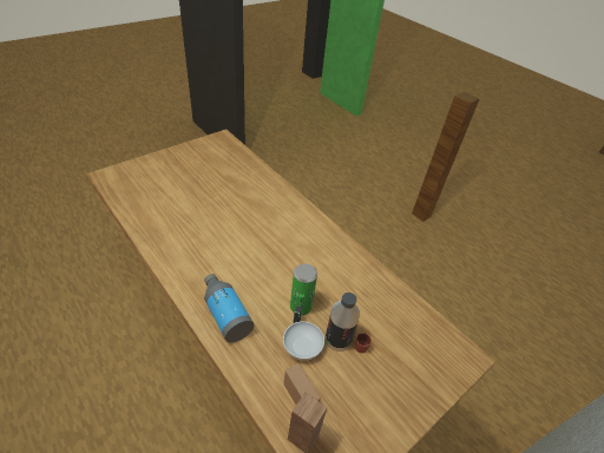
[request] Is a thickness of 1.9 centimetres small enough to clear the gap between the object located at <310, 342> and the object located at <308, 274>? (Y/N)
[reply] Y
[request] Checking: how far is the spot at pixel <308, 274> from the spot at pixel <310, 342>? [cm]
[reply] 15.9
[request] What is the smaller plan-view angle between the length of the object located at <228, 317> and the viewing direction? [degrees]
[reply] 36
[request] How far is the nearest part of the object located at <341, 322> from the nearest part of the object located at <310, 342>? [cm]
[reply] 0.9
